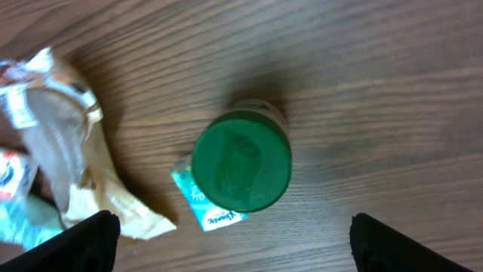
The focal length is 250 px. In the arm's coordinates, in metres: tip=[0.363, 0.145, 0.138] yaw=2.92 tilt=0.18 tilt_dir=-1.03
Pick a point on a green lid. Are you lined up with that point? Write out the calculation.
Green lid: at (242, 155)
Where the gripper would land: (252, 161)
Gap right in the picture ~ -0.006 m
Gap up in the picture ~ 0.004 m
Picture right, in the arm's axes = (cos(yaw), sin(yaw)) = (cos(2.92), sin(2.92)) = (-0.976, 0.220)
Picture up, in the arm's axes = (-sin(yaw), cos(yaw)) = (-0.220, -0.976)
Move = gap right * picture right + gap up * picture up = -0.006 * (-0.976, 0.220) + 0.004 * (-0.220, -0.976) = (0.005, -0.005) m
Goal = tip + move = (0.363, 0.145) + (0.005, -0.005) = (0.368, 0.140) m
Distance to move = sqrt(0.005**2 + (-0.005)**2) = 0.007 m
Lined up (within 0.02 m)? 0.007 < 0.02, so yes
